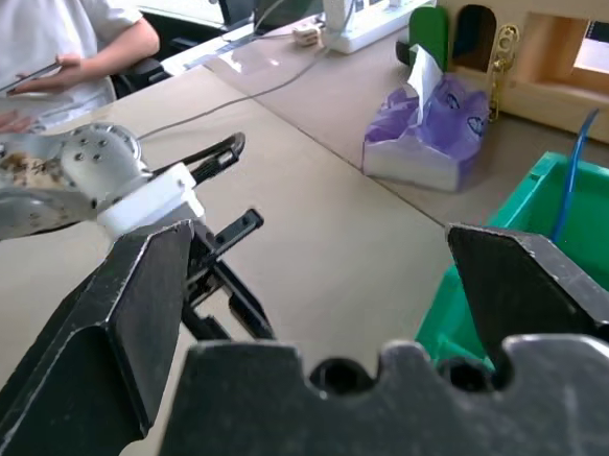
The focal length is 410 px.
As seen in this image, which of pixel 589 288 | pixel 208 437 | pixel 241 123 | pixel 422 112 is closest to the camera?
pixel 208 437

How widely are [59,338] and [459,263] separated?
3.38 inches

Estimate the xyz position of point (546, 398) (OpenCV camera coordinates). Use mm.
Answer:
(27, 19, 47)

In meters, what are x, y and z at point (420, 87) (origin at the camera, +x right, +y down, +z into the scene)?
(0.103, -0.125, 0.366)

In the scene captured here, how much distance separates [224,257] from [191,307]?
0.449 feet

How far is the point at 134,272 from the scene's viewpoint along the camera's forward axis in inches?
2.68

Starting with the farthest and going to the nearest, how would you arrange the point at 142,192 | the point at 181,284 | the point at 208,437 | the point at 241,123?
the point at 241,123, the point at 142,192, the point at 181,284, the point at 208,437

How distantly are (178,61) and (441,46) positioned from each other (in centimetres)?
76.2

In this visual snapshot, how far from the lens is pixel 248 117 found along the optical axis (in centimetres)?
57.2

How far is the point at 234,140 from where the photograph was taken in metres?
0.221

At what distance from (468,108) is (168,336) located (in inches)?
16.26

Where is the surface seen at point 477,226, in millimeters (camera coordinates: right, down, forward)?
(39, 0, 93)

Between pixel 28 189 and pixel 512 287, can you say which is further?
pixel 28 189

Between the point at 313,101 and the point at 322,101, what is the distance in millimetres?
12

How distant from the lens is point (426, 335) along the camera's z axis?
0.703ft

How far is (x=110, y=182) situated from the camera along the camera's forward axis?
23.4 cm

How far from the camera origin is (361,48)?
66.9 cm

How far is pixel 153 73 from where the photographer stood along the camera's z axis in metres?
0.956

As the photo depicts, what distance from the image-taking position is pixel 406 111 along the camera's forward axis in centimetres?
43.2

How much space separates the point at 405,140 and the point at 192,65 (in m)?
0.769

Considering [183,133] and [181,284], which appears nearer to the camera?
[181,284]

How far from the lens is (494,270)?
0.275 ft

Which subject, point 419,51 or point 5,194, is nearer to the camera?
point 5,194
